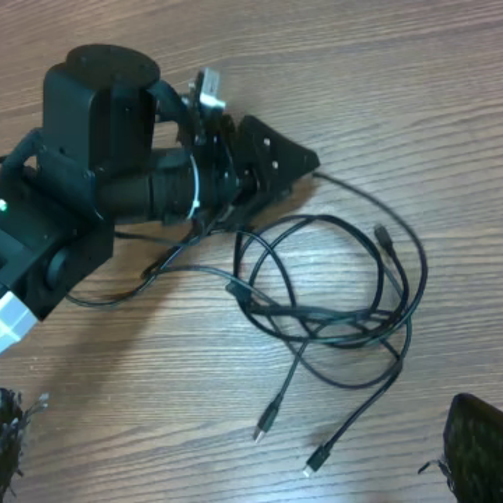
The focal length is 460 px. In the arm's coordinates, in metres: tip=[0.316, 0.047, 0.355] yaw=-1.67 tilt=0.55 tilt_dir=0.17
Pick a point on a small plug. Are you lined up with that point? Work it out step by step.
Small plug: pixel (320, 454)
Where the gripper would land: (300, 319)
Offset right in the image ≈ 0.019 m
Offset up in the image ≈ -0.130 m
Image right, in the arm's axes = (cos(yaw), sin(yaw)) = (cos(-1.67), sin(-1.67)) = (-0.099, -0.995)
Image up, in the arm's axes = (-sin(yaw), cos(yaw)) = (0.995, -0.099)
Move = offset right × image right + offset up × image up = 0.019 × (-0.099, -0.995) + (-0.130) × (0.995, -0.099) = (-0.131, -0.006) m
New position = tip + move = (0.316, 0.047) + (-0.131, -0.006) = (0.185, 0.041) m
Distance to move = √((-0.131)² + (-0.006)²) = 0.131 m
Lined up (within 0.02 m)? 0.131 ≥ 0.02, so no
